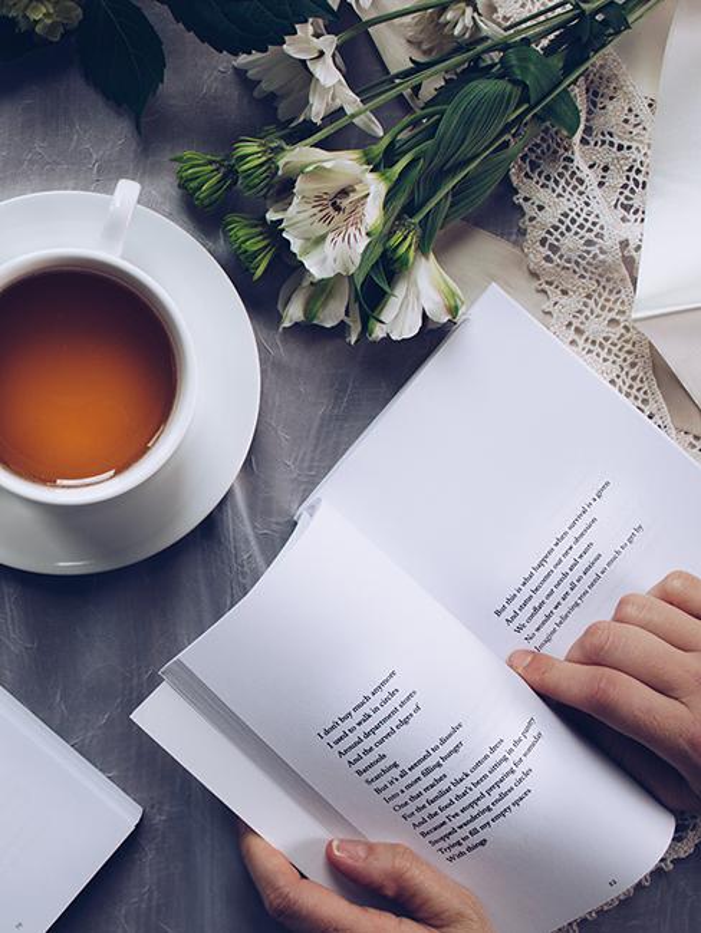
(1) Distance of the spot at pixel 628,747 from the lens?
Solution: 75.6cm.
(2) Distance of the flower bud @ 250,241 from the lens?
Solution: 72.7cm.
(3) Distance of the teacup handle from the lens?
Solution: 67.3cm.
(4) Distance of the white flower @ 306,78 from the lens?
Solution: 72.6cm.
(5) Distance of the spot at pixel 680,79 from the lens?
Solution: 76.1cm.
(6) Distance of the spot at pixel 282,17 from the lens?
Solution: 67.3cm.
